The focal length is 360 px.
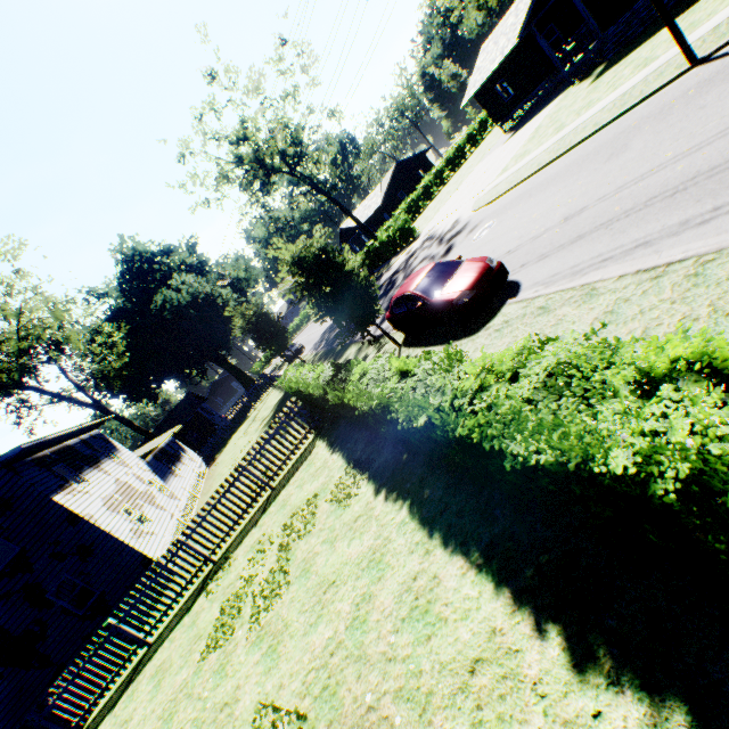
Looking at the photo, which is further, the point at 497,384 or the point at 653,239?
the point at 653,239

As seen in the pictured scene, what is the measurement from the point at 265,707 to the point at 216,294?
171 ft

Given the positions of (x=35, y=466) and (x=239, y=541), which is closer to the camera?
(x=239, y=541)

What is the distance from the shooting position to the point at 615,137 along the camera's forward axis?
11109mm

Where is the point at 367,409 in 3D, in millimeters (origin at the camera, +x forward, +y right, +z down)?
(6637, 52, 819)

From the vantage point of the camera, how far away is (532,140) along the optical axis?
21.1 m

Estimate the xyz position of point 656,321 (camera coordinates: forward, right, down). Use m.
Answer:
(4.89, 3.92, -0.57)

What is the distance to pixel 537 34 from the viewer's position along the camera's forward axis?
2195cm

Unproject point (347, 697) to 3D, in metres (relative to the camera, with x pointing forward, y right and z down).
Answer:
(4.73, -0.21, 4.32)

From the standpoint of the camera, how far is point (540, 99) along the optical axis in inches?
1219

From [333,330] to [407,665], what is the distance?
95.2 feet

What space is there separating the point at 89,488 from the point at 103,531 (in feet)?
9.85

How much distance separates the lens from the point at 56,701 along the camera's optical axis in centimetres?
1144

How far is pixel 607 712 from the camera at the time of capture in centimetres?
280

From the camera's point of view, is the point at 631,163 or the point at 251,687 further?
the point at 631,163

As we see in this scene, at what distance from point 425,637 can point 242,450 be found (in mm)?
23170

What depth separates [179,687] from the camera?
28.0ft

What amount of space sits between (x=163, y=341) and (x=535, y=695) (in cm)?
5105

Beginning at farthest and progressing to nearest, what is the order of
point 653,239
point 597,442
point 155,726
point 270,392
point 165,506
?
point 270,392, point 165,506, point 155,726, point 653,239, point 597,442

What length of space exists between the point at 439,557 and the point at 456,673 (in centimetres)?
140

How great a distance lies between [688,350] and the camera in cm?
260

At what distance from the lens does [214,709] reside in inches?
270

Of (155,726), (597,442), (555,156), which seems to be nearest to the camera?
(597,442)
